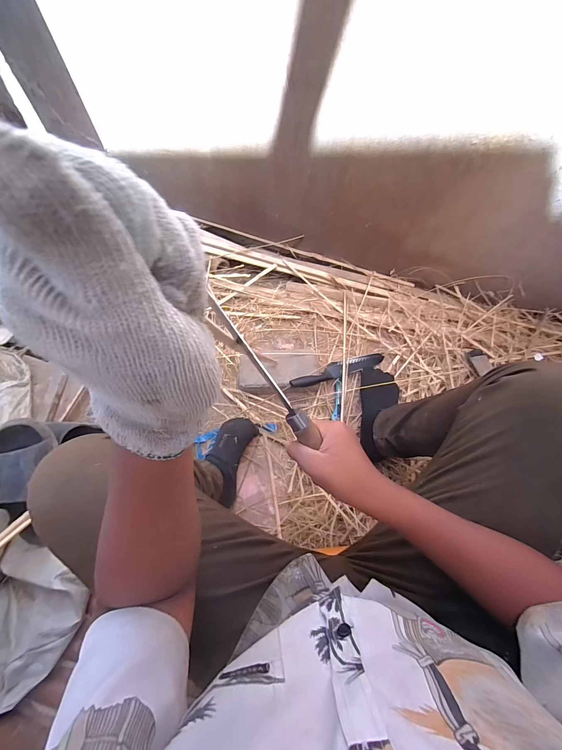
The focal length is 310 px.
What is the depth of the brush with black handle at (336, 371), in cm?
84.0
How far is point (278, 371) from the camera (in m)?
0.805
